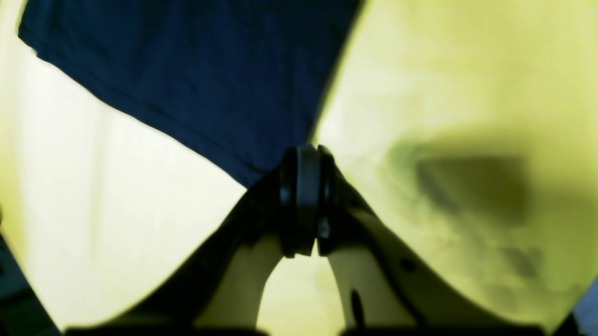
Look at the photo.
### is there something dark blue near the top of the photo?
yes, there is

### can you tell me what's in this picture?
a dark gripper reaches in from the bottom towards a dark blue, cloth-like item on a bright, yellowish-white surface, with a blurry shadowy patch off to the right.

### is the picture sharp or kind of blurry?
it's fairly blurry, with some parts very bright and others very dark.

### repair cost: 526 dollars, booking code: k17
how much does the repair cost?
the repair costs 526 dollars.

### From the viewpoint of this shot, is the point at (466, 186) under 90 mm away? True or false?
false

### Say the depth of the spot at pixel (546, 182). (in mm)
about 121 mm

